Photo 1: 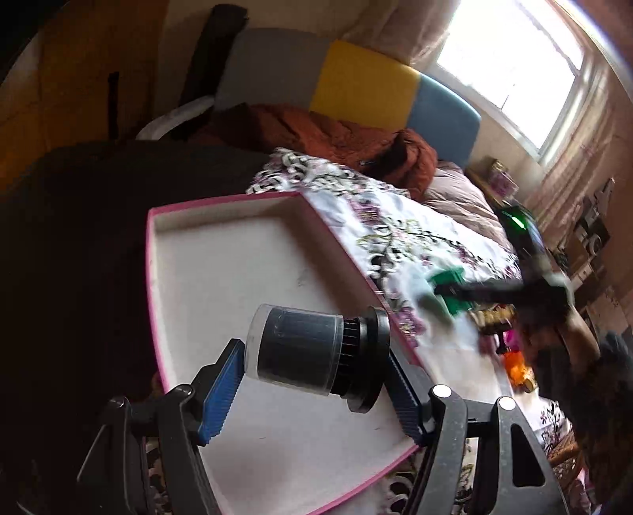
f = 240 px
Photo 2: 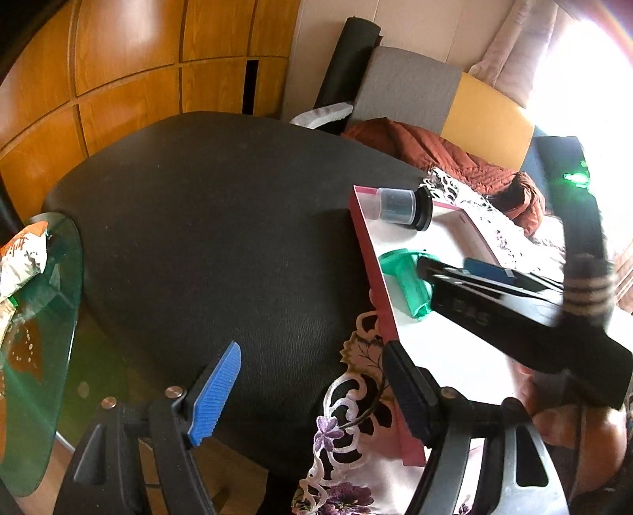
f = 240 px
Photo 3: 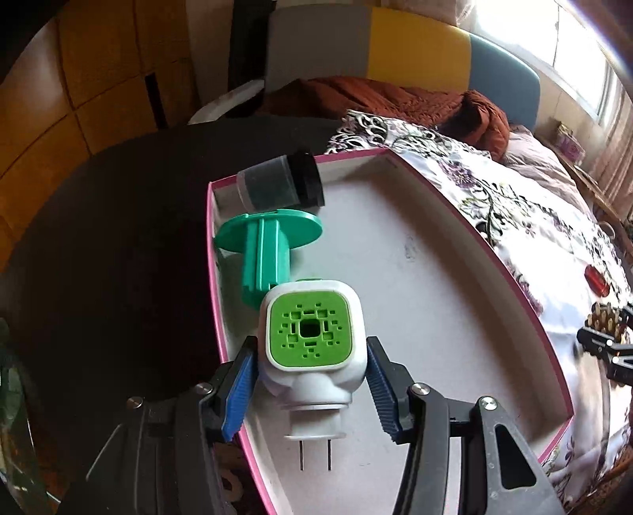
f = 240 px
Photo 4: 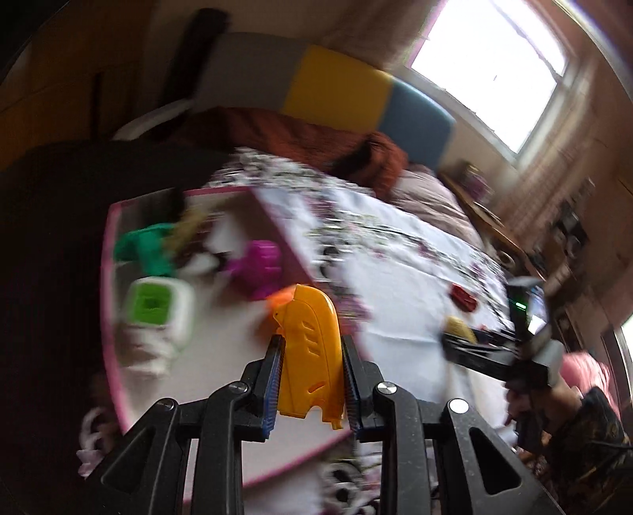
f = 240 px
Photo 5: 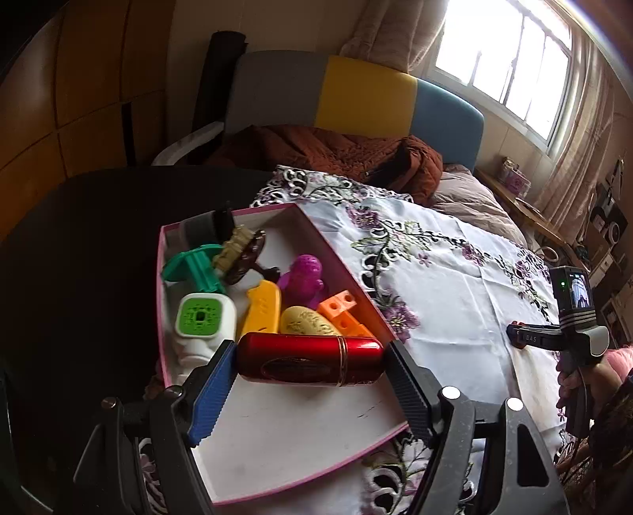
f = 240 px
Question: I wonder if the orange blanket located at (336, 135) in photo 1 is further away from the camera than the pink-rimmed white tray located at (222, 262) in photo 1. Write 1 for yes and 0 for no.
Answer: 1

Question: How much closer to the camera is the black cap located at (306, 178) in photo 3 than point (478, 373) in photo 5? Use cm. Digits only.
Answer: 4.7

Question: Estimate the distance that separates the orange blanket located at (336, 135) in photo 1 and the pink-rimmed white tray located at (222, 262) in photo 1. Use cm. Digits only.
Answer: 64.4

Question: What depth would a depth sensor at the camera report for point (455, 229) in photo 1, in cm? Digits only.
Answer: 47.6

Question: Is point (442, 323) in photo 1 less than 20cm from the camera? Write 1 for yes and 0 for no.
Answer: 0

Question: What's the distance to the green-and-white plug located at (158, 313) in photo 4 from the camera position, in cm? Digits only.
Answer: 14.3

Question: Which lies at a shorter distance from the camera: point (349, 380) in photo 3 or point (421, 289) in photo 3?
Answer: point (349, 380) in photo 3

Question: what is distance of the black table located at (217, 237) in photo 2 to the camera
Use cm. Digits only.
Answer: 24.5

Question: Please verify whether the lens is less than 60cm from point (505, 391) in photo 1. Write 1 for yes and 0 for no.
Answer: 1

